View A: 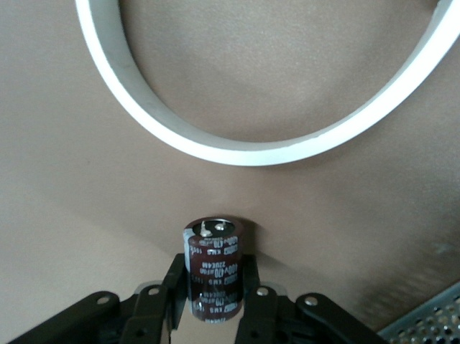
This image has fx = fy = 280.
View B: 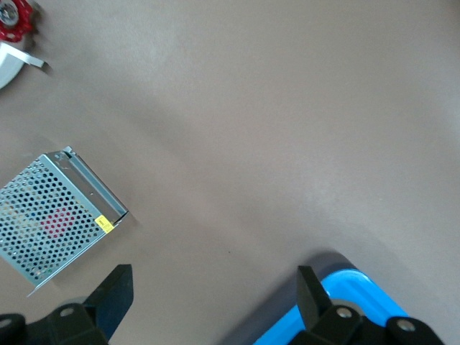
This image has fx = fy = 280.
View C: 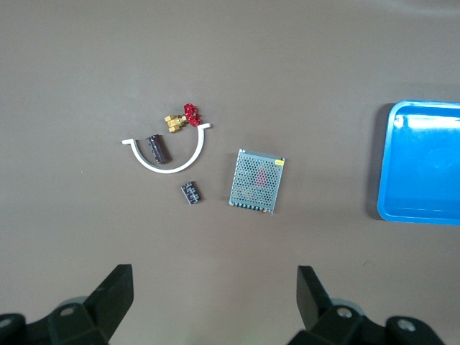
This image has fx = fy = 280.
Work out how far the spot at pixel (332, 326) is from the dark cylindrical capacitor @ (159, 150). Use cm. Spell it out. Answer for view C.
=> Fifty-six centimetres.
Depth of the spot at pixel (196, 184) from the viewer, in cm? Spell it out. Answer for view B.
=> Thirty-two centimetres.
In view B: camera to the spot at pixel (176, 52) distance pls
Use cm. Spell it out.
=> Twenty-nine centimetres.
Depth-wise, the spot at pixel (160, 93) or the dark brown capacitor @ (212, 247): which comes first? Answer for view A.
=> The dark brown capacitor @ (212, 247).
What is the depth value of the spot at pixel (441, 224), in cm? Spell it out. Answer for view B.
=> Thirty-five centimetres.
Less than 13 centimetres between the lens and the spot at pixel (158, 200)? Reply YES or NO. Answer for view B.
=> NO.
